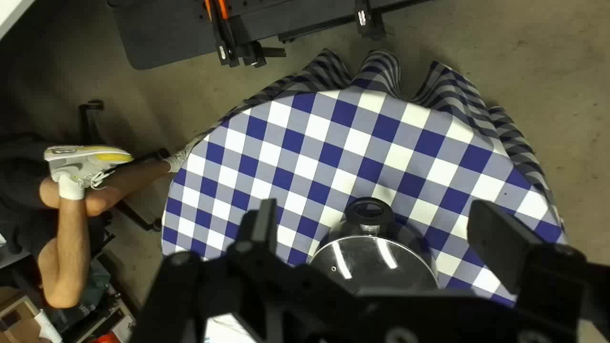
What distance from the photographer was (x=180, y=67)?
1.524m

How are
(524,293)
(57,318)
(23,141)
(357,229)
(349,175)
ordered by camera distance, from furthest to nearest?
(57,318) > (23,141) > (349,175) > (357,229) > (524,293)

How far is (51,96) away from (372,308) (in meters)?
2.189

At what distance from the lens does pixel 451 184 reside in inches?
25.25

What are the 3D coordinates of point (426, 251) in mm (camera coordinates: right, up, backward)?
(219, -143, -640)

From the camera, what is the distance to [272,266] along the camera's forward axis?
0.105m

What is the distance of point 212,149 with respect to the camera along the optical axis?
0.761 metres

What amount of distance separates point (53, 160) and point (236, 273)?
50.64 inches

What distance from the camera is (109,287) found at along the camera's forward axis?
88.78 inches

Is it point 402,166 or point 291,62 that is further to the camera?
point 291,62

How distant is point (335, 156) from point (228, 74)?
955mm

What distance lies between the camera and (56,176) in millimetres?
1108

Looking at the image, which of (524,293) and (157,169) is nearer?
(524,293)

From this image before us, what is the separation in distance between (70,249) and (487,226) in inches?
51.74

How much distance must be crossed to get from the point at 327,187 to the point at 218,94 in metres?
0.977

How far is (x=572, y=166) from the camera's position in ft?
4.015

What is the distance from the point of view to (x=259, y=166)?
2.426 feet

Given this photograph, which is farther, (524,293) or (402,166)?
(402,166)

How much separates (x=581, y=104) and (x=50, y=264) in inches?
72.45

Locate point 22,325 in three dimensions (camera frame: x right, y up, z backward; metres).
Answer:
(-1.370, -0.736, -1.688)

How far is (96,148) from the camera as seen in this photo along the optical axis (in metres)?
1.150

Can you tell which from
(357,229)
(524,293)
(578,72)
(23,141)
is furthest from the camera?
(23,141)

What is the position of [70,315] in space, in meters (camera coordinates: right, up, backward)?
(-1.360, -0.824, -2.020)
